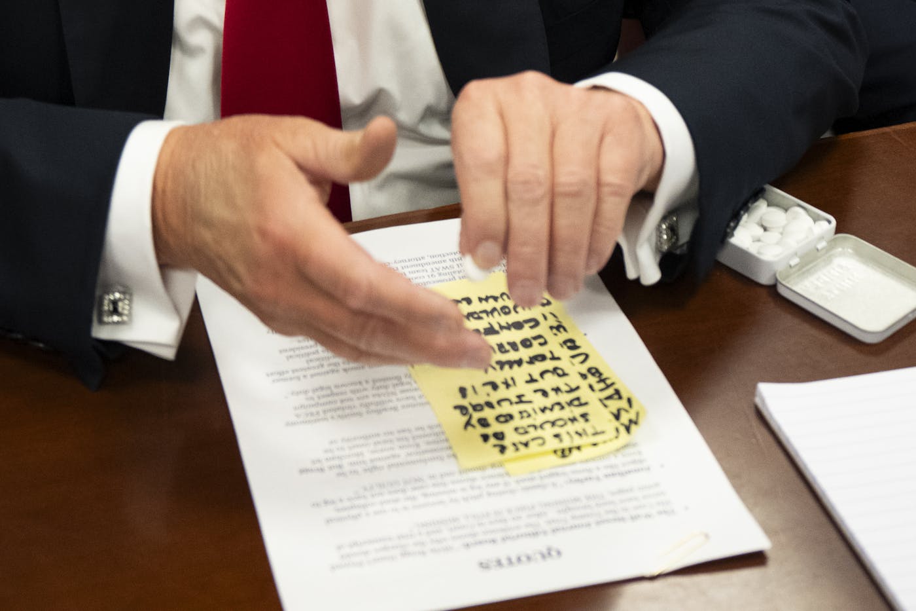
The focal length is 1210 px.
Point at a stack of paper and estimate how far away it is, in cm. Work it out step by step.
Pixel: (413, 491)
Endpoints: (235, 422), (761, 532)
Span in the image = sqrt((761 - 235)^2 + (532 - 422)^2) = 537 px
Actual span: about 20.4 cm
Depth = focal length * actual span / span in the image = 1210 * 20.4 / 537 = 46.0 cm
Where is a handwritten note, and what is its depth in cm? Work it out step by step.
Pixel: (528, 386)
Endpoints: (434, 289), (619, 446)
Span in the image = sqrt((619 - 434)^2 + (446 - 289)^2) = 243 px
Actual span: about 10.0 cm
Depth = focal length * actual span / span in the image = 1210 * 10.0 / 243 = 49.8 cm
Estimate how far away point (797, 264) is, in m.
0.551
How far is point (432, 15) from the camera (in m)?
0.647
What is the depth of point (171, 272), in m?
0.514
